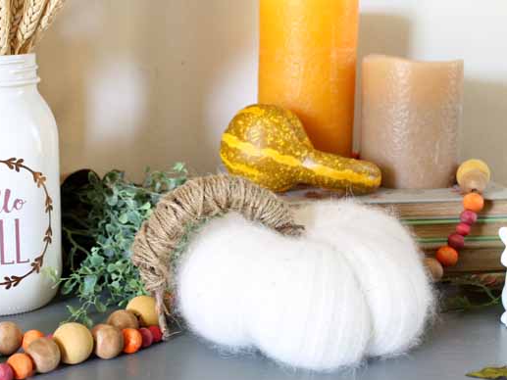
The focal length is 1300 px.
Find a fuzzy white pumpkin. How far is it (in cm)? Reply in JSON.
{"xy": [308, 287], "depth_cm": 78.7}
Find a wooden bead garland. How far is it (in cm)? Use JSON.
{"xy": [39, 349], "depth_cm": 81.2}
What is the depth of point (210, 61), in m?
1.097
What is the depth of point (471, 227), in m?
0.942
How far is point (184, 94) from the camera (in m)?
1.102
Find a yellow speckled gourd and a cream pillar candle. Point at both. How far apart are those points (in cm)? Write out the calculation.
Yellow speckled gourd: pixel (287, 154), depth ≈ 94.4 cm
Cream pillar candle: pixel (412, 119), depth ≈ 96.2 cm
Offset across the image ≈ 9.7 cm
Depth offset = 96.2 - 94.4 = 1.8 cm
Straight-line distance = sqrt(offset across the image^2 + depth offset^2) = sqrt(9.7^2 + 1.8^2) = 9.9 cm
